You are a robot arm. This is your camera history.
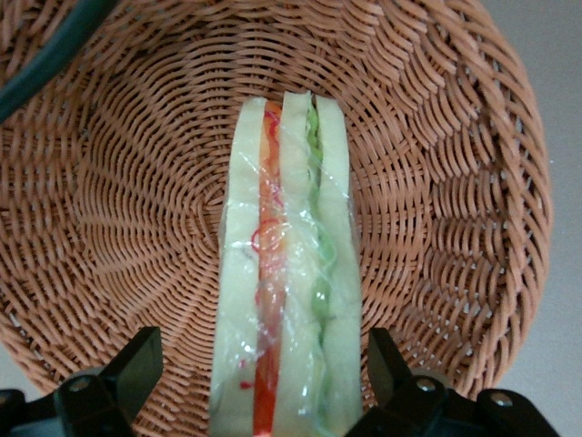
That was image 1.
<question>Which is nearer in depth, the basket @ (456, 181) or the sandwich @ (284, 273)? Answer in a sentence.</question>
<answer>Of the sandwich @ (284, 273) and the basket @ (456, 181), the one nearer the lens is the sandwich.</answer>
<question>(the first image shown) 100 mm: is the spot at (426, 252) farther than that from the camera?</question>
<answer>Yes</answer>
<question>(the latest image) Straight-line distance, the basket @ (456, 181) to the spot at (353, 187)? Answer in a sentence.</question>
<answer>The spot at (353, 187) lies at a distance from the basket @ (456, 181) of about 51 mm.</answer>
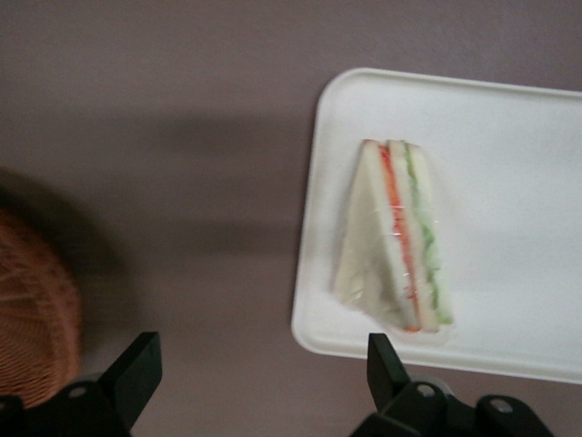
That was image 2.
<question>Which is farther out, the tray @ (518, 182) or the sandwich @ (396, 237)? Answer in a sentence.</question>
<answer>Between the tray @ (518, 182) and the sandwich @ (396, 237), the object deeper in the scene is the tray.</answer>
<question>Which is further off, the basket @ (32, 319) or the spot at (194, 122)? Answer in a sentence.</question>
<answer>Seen from the camera, of the basket @ (32, 319) and the spot at (194, 122) the further one is the basket @ (32, 319).</answer>
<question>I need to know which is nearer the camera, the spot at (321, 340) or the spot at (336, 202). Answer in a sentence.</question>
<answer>Comparing the spot at (321, 340) and the spot at (336, 202), the smaller distance from the camera belongs to the spot at (336, 202).</answer>
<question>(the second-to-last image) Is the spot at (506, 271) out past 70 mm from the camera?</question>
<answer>Yes</answer>
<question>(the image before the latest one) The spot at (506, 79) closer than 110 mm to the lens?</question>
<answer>No</answer>
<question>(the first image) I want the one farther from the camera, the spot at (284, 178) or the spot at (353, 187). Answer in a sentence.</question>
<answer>Seen from the camera, of the spot at (284, 178) and the spot at (353, 187) the further one is the spot at (353, 187).</answer>
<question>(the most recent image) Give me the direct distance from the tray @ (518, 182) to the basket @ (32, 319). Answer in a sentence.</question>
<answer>The real-world distance between the tray @ (518, 182) and the basket @ (32, 319) is approximately 484 mm.</answer>
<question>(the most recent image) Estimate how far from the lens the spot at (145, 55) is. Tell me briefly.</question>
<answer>The depth of the spot at (145, 55) is 282 mm.</answer>
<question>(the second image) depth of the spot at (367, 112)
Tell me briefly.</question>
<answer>The camera depth at the spot at (367, 112) is 287 mm.</answer>
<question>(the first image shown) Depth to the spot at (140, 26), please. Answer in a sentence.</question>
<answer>The spot at (140, 26) lies at roughly 187 mm from the camera.</answer>
